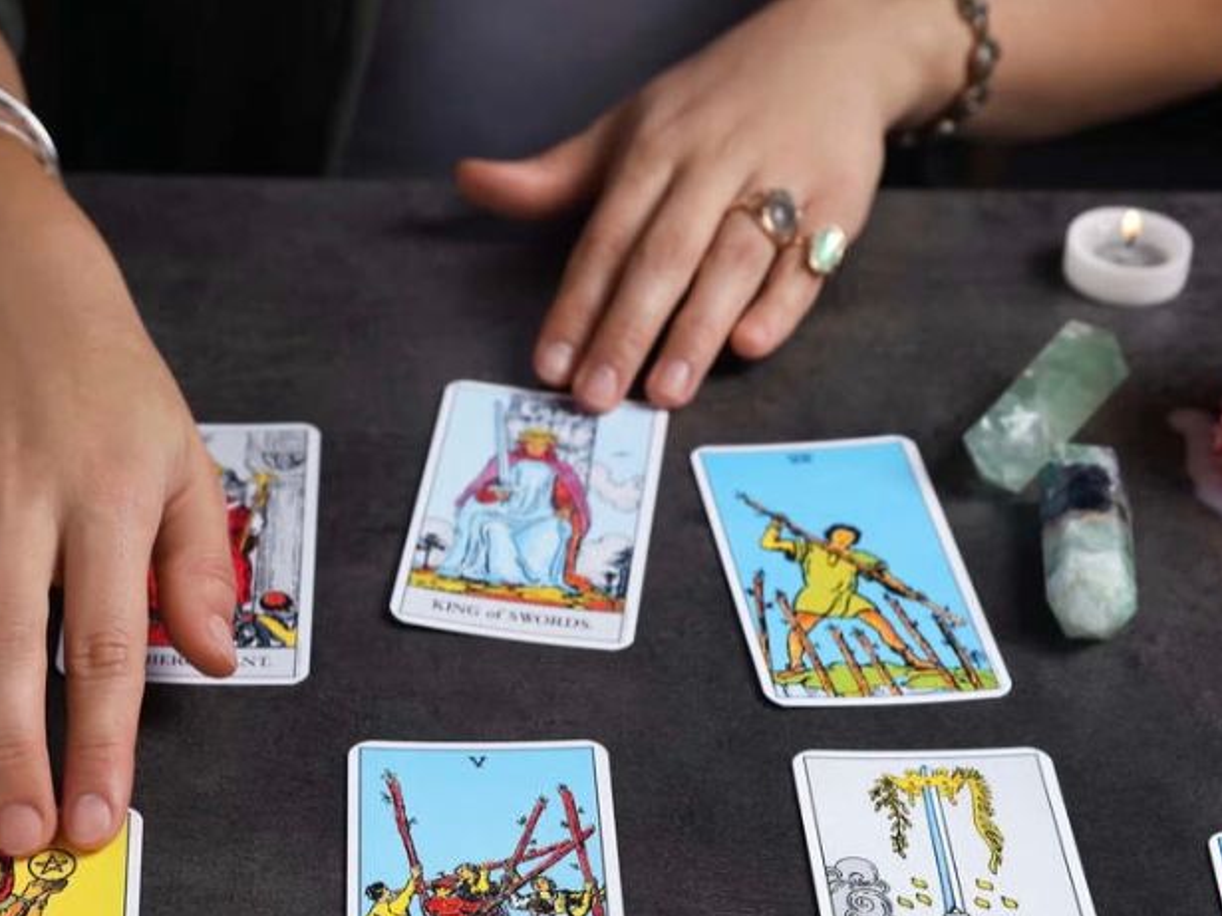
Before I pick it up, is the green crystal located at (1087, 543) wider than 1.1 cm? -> Yes.
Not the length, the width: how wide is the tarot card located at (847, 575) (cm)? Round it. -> Looks like 7 cm.
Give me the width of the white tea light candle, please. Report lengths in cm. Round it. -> Somewhere near 4 cm.
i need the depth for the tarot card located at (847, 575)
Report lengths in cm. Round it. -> I'd estimate 72 cm.
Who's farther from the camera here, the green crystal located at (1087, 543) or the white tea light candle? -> My answer is the white tea light candle.
